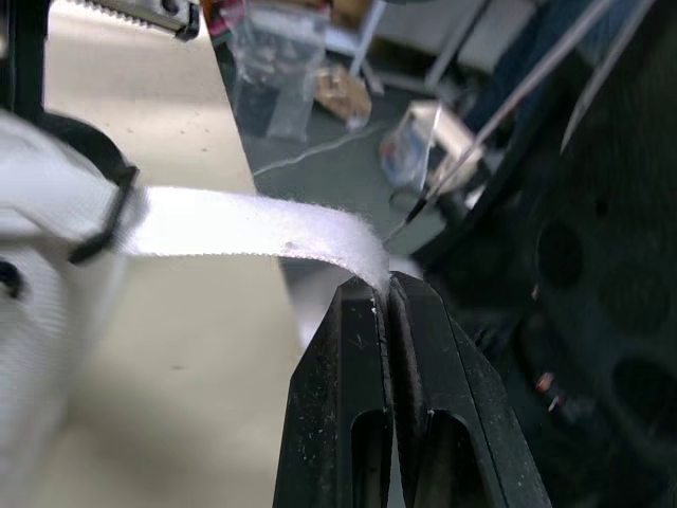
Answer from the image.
(1) Guess how far point (x=170, y=399) is from the lens. Round it.
Solution: 14cm, roughly.
(2) What's the distance between point (x=496, y=399) and point (x=170, y=399)? Round it.
Solution: Looks like 11cm.
(3) Compared with point (x=350, y=349), is point (x=230, y=345) farther from the camera? Return a boolean.
Solution: True
(4) Give me the depth of point (x=496, y=399). Round it.
Solution: It's 6cm away.
(5) For this image, determine the depth of point (x=201, y=403). Round it.
Solution: Close to 14cm.
(6) Give me the depth of point (x=56, y=469). Round it.
Solution: Depth: 11cm.
(7) How far off is point (x=29, y=414) from whoever took this picture? Round it.
Solution: 11cm, roughly.
